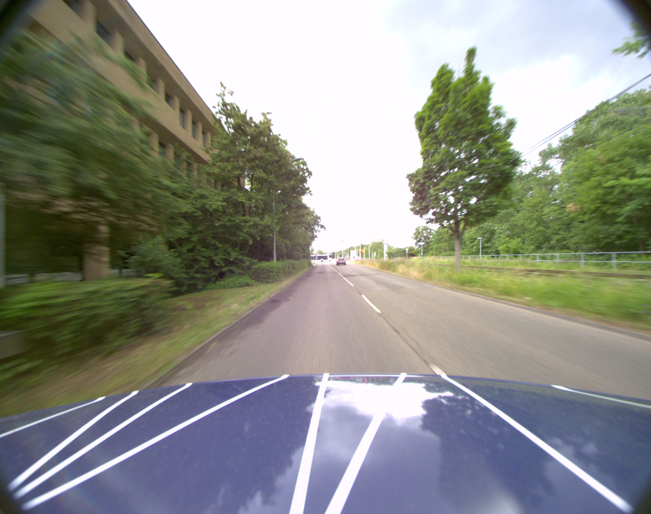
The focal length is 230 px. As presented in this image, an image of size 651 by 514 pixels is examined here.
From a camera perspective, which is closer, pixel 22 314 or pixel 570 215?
pixel 22 314

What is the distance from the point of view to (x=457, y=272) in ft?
38.6

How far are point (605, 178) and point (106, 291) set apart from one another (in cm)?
2813

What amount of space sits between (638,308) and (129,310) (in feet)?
29.2

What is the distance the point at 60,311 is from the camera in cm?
289

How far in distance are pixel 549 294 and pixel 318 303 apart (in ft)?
22.1

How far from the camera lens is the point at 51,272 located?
6.02 meters

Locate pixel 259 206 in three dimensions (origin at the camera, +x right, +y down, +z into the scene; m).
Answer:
(-3.88, -3.09, 13.26)

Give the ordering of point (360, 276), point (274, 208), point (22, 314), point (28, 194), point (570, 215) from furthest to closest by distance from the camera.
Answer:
point (570, 215), point (360, 276), point (274, 208), point (28, 194), point (22, 314)

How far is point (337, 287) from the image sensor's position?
13.0 metres

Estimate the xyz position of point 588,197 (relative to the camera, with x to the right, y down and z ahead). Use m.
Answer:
(20.11, -4.80, 17.56)

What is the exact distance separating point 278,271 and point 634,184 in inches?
899

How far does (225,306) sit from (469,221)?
38.7 feet

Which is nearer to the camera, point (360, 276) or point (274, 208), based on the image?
point (274, 208)

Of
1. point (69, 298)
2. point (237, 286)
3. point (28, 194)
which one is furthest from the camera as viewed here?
point (237, 286)

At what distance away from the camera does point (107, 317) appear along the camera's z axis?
3.36m

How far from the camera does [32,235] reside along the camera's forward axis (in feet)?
13.5

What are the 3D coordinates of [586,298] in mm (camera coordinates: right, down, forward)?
(6143, 914, 5404)

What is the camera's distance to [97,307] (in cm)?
332

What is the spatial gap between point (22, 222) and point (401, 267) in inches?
780

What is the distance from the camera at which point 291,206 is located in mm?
17897

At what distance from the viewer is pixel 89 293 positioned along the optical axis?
3.78 metres
